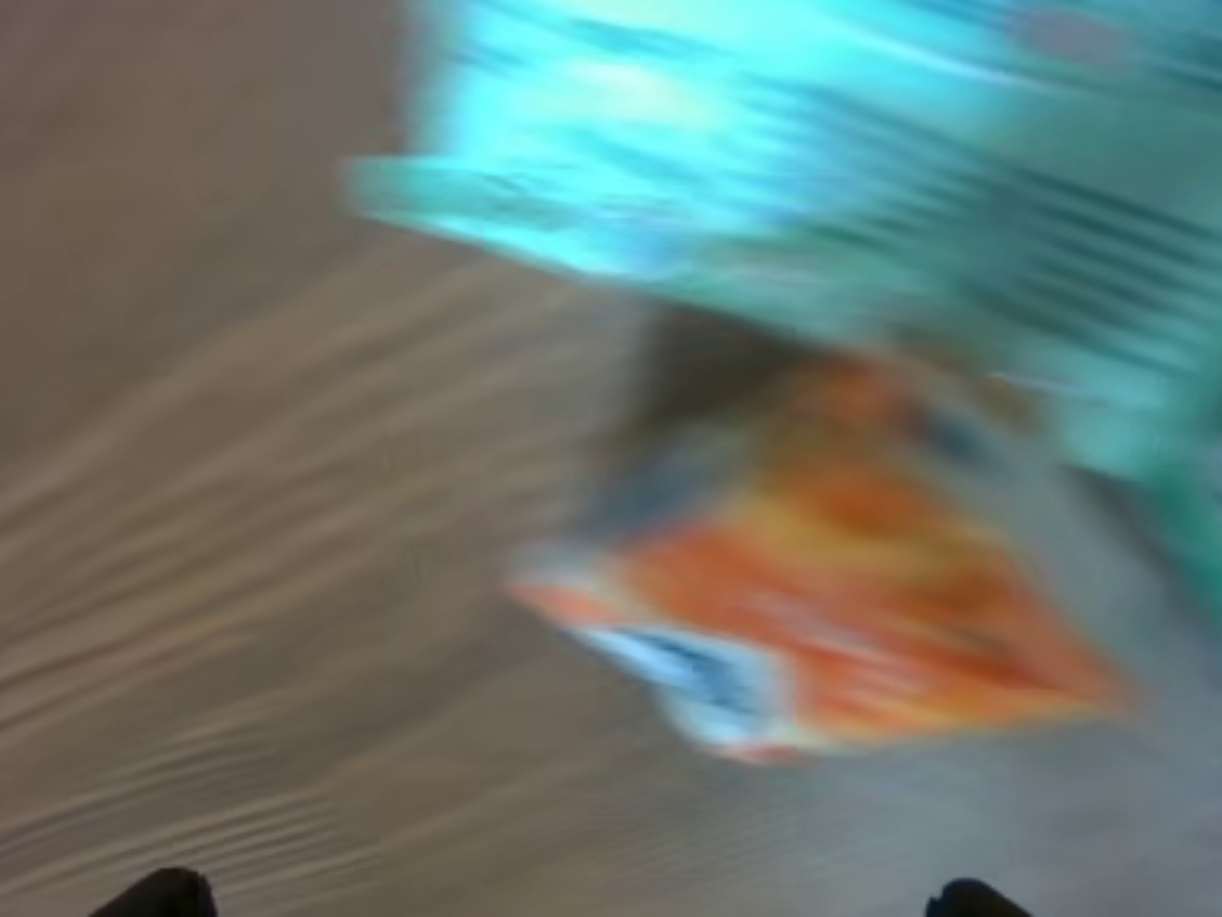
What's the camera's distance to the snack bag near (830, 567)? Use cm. That's 17.9 cm.
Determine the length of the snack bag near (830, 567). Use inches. I'd guess 4.0 in.
